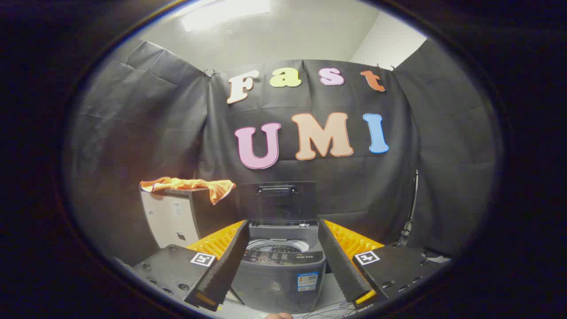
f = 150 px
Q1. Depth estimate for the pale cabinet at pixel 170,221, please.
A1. Roughly 352 mm.

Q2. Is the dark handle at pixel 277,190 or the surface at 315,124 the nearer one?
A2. The dark handle at pixel 277,190.

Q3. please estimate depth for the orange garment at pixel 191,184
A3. Roughly 415 mm.

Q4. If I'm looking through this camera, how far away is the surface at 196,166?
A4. Roughly 904 mm.

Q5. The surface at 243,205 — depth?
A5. Roughly 627 mm.

